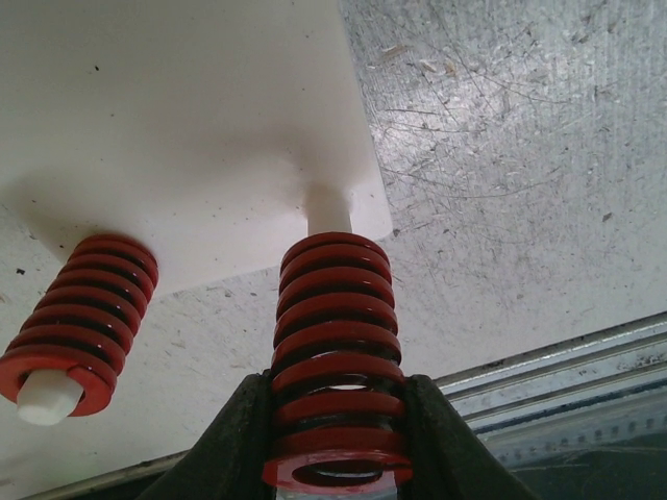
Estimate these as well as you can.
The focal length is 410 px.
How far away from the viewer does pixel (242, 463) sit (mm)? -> It's about 61 millimetres away.
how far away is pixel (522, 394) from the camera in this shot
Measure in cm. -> Roughly 24.5 centimetres from the viewpoint.
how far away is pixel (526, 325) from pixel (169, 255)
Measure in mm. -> Best guess: 174 millimetres.
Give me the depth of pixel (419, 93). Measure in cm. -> 13.1 centimetres, roughly.
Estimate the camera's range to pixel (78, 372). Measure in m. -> Depth: 0.102 metres.
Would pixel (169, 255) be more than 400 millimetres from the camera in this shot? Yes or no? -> No.
